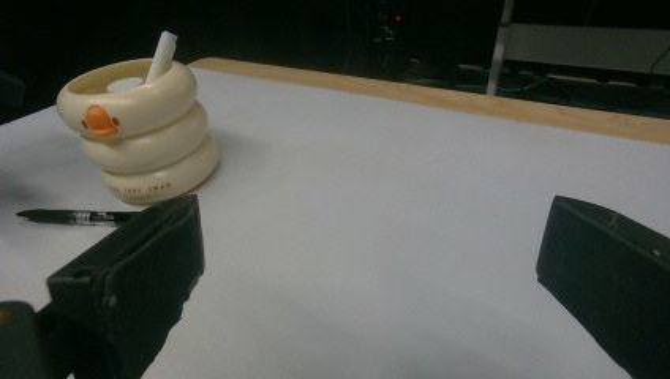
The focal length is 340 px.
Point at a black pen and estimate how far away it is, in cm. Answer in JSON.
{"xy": [75, 215], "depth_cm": 28.1}
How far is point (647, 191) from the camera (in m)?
0.255
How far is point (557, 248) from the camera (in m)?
0.082
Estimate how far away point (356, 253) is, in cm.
23.6
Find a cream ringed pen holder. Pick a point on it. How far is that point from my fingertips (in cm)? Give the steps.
Where the fingertips would meet: pixel (361, 209), depth: about 11.2 cm
Cream ringed pen holder: pixel (138, 135), depth: about 25.5 cm
Ahead = object depth - fingertip depth = 25.5 - 11.2 = 14.3 cm
Right of the fingertips: about -15.5 cm
Down from the fingertips: about -4.7 cm
Total distance = sqrt(ahead^2 + right^2 + down^2) = sqrt(14.3^2 + (-15.5)^2 + (-4.7)^2) = 21.6 cm
